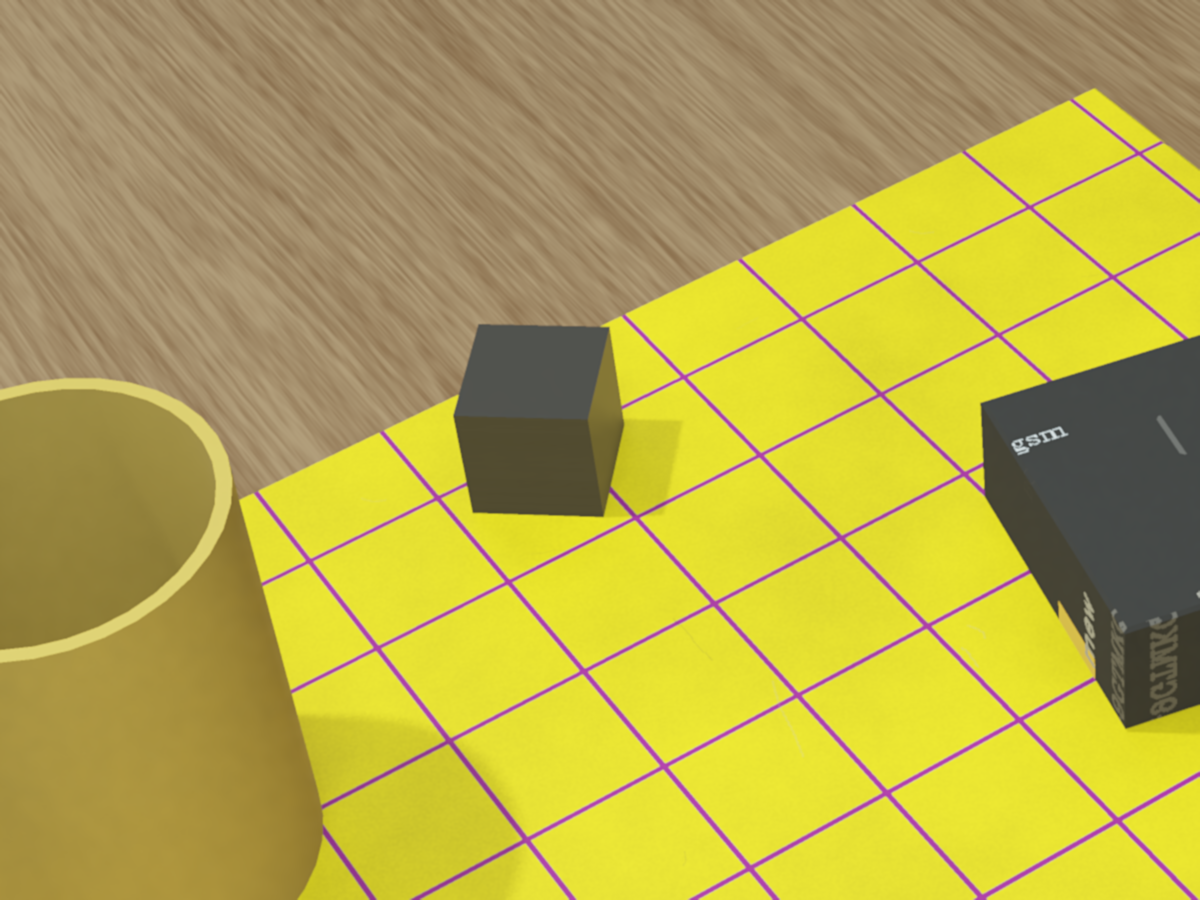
Q: What is the direct line distance between the surface at (1109, 392) and the cube @ (539, 420)? In cm, please.
A: 12.2 cm
Q: Hey, which is nearer the camera, the surface at (1108, 495) or the surface at (1047, 206)?
A: The surface at (1108, 495)
Q: How far from the camera would you say the cube @ (539, 420) is? In cm, please.
A: 69.7 cm
